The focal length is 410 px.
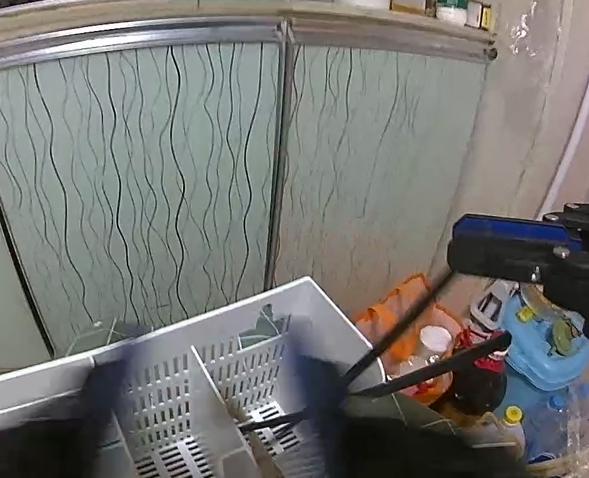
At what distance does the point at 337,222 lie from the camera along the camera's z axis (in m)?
0.74

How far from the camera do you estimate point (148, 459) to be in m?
0.26

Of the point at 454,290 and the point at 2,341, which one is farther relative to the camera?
the point at 454,290

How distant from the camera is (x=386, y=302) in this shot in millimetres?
768

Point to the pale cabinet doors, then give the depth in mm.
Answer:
(136, 192), 574 mm

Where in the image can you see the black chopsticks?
(416, 311)

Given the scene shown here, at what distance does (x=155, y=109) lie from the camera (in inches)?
20.21

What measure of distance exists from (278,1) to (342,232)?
421mm

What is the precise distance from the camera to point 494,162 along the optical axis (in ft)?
2.42

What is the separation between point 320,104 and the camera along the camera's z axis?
59.0 centimetres

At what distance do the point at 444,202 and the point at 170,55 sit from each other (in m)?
0.62

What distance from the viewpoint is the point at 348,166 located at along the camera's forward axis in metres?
0.67

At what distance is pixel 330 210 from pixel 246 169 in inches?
6.97

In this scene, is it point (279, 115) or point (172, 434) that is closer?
point (172, 434)

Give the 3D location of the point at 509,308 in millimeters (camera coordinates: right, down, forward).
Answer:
(489, 152, 813)

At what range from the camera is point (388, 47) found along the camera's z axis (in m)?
0.58

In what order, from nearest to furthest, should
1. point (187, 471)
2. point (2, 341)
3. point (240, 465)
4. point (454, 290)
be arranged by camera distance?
point (240, 465)
point (187, 471)
point (2, 341)
point (454, 290)

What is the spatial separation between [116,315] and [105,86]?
42.6 cm

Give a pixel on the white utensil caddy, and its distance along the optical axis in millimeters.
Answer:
[182, 410], 250 millimeters

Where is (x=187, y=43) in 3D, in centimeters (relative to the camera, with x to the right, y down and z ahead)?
(-13.2, -25.9, 47.9)
